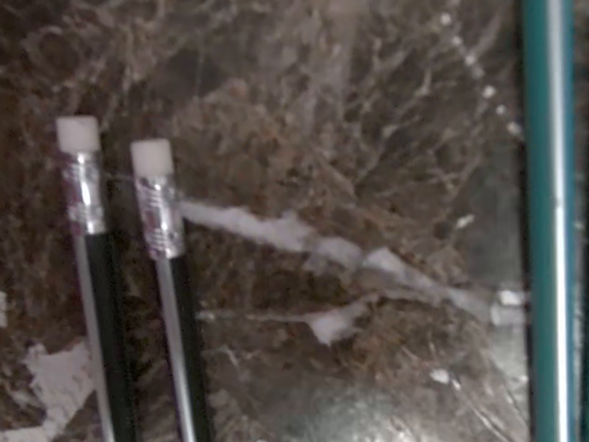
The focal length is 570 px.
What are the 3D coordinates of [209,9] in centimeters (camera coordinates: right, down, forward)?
(-1.5, -3.4, 10.6)

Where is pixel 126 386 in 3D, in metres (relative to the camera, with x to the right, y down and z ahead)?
(-0.035, 0.033, 0.119)

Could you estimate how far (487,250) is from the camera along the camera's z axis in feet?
0.35

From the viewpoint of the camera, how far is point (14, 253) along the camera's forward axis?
12.1 centimetres

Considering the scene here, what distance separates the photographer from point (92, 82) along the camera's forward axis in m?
0.11

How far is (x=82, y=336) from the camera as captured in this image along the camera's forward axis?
12.3 centimetres

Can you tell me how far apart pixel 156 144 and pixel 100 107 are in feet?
0.05

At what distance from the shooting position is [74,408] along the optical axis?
0.414 ft

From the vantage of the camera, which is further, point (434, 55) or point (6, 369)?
point (6, 369)

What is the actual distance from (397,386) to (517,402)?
2.4 cm

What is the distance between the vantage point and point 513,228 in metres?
0.10

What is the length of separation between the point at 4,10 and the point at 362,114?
0.07 metres

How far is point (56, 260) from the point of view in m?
0.12

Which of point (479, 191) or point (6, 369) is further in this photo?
point (6, 369)

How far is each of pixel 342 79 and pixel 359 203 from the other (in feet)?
0.07

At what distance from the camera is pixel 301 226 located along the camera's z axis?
0.363 feet

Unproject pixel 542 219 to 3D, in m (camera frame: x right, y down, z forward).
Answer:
(0.043, 0.000, 0.100)

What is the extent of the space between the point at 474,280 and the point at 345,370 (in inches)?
1.20

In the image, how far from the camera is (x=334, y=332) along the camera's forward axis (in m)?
0.11
